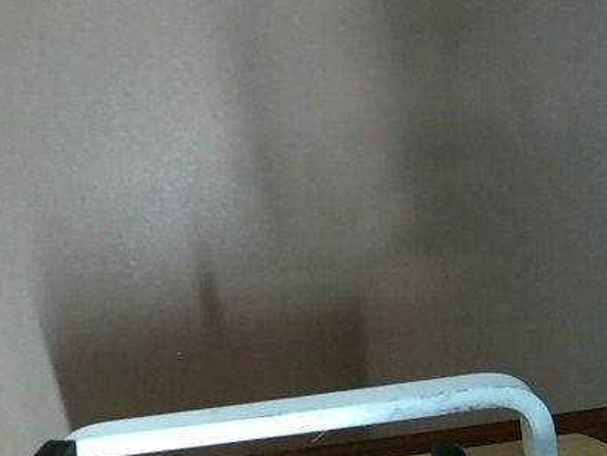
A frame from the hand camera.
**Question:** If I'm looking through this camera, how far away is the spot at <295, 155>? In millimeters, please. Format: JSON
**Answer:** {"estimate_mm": 312}

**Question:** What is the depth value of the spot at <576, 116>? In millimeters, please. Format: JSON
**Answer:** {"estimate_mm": 309}

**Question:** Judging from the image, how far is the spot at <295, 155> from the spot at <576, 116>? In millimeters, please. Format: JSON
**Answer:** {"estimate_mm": 146}

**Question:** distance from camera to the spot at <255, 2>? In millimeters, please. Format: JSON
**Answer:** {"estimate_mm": 296}

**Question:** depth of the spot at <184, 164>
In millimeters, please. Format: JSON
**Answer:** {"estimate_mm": 312}

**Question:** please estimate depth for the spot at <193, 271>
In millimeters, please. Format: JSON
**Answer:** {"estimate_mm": 325}

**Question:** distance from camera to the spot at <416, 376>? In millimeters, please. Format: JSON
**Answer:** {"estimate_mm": 339}

